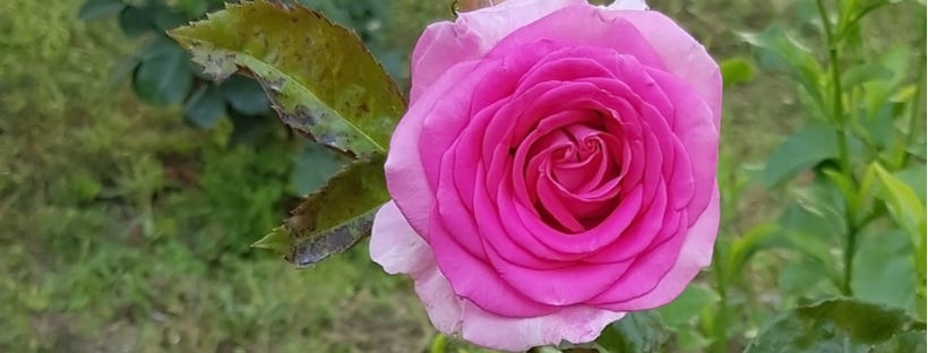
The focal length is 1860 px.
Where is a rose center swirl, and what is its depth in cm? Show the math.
Position in the image: (570, 171)
Edges: (564, 232), (577, 112)
Size in pixels = sqrt((577 - 564)**2 + (232 - 112)**2) = 121 px
Real size ~ 3.3 cm
Depth = focal length * real size / size in pixels = 1860 * 3.3 / 121 = 50.7 cm
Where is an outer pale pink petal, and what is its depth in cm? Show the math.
Position in the image: (411, 158)
Edges: (406, 217), (452, 68)
Size in pixels = sqrt((452 - 406)**2 + (217 - 68)**2) = 156 px
Real size ~ 4.2 cm
Depth = focal length * real size / size in pixels = 1860 * 4.2 / 156 = 50.1 cm
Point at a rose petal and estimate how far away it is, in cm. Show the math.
Position in the image: (684, 261)
Edges: (645, 309), (718, 186)
Size in pixels = sqrt((718 - 645)**2 + (309 - 186)**2) = 143 px
Real size ~ 3.9 cm
Depth = focal length * real size / size in pixels = 1860 * 3.9 / 143 = 50.7 cm
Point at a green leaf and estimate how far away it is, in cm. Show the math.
Position in the image: (332, 214)
Edges: (283, 256), (385, 158)
Size in pixels = sqrt((385 - 283)**2 + (256 - 158)**2) = 141 px
Real size ~ 4.4 cm
Depth = focal length * real size / size in pixels = 1860 * 4.4 / 141 = 58.0 cm
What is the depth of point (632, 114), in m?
0.509
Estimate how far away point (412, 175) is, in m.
0.503
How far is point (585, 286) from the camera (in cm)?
50.5
